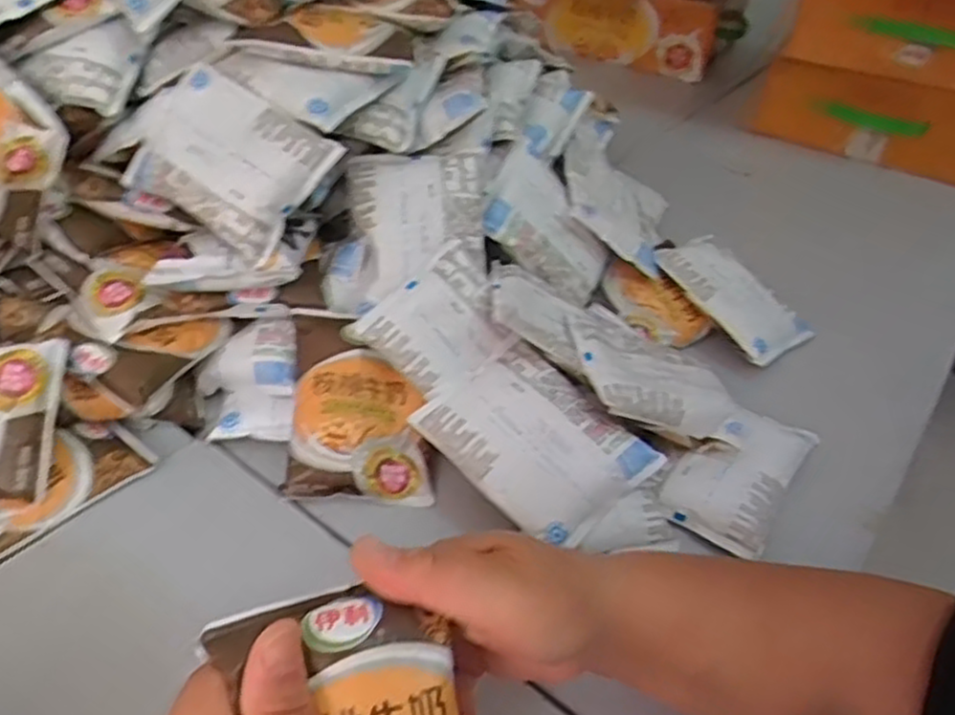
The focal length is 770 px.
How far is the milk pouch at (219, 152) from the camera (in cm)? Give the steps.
Edges: (142, 107), (298, 206)
Actual size ~ 12.1 cm
Size in pixels = sqrt((298 - 142)**2 + (206 - 107)**2) = 185 px
Distance = focal length * actual size / size in pixels = 770 * 12.1 / 185 = 50.4 cm
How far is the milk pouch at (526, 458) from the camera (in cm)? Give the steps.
Edges: (458, 379), (659, 543)
Actual size ~ 16.2 cm
Size in pixels = sqrt((659 - 458)**2 + (543 - 379)**2) = 259 px
Distance = focal length * actual size / size in pixels = 770 * 16.2 / 259 = 48.2 cm
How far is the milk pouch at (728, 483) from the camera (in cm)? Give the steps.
Edges: (765, 416), (702, 538)
Actual size ~ 9.1 cm
Size in pixels = sqrt((765 - 702)**2 + (538 - 416)**2) = 137 px
Distance = focal length * actual size / size in pixels = 770 * 9.1 / 137 = 51.1 cm
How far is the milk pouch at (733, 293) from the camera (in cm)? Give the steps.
Edges: (680, 245), (785, 353)
Actual size ~ 12.6 cm
Size in pixels = sqrt((785 - 680)**2 + (353 - 245)**2) = 151 px
Distance = focal length * actual size / size in pixels = 770 * 12.6 / 151 = 64.3 cm
